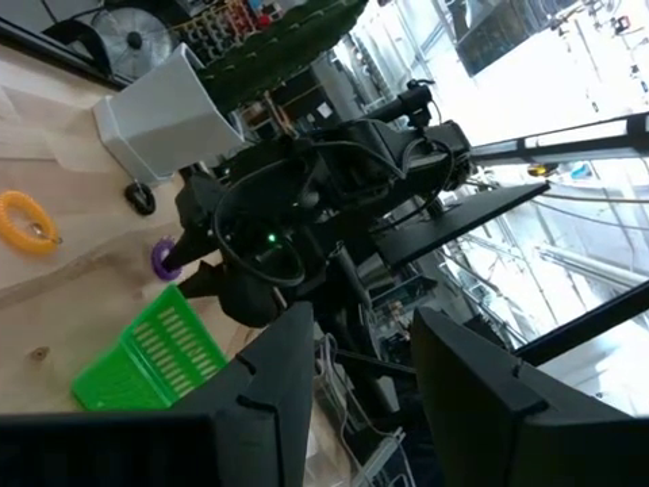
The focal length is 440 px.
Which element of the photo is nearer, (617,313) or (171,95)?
(171,95)

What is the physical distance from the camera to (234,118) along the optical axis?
0.63 meters

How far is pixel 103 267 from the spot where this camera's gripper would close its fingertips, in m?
0.37

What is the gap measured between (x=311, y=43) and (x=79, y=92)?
300mm

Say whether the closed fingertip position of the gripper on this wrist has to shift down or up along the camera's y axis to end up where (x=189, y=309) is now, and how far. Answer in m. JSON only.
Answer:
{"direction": "down", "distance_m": 0.040}

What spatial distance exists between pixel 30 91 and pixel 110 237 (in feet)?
0.57

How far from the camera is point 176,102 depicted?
1.804 ft

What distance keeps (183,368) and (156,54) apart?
1.77m

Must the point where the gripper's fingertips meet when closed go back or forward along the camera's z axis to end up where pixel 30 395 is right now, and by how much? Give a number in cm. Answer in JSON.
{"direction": "forward", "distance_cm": 16.6}

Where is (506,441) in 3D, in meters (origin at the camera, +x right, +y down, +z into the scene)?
(0.026, 0.029, 0.062)

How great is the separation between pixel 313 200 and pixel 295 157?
0.04 metres

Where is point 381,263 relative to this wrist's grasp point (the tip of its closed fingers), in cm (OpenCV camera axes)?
(13.2, 2.9, 98.8)

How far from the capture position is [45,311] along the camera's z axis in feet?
1.05

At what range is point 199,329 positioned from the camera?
404 millimetres

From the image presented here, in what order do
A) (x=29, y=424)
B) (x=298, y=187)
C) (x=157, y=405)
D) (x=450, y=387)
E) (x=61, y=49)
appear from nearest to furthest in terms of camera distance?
(x=29, y=424)
(x=450, y=387)
(x=157, y=405)
(x=298, y=187)
(x=61, y=49)

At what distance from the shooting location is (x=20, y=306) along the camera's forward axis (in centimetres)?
30.4

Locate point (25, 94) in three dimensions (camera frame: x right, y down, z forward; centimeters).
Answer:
(-29.9, -14.9, 43.8)

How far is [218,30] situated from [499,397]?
9.799ft

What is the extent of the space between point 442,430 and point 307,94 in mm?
3280

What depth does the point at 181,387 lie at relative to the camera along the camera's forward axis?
394 mm

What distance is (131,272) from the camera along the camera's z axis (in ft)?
1.49

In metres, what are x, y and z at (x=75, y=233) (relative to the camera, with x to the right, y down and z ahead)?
(-0.226, -0.009, 0.397)

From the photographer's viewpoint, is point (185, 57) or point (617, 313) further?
point (617, 313)

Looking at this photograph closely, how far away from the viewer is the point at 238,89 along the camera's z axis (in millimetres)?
576

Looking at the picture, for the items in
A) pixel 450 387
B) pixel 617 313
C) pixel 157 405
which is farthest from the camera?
pixel 617 313

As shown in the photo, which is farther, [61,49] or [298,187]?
[61,49]

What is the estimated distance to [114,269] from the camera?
42.6 cm
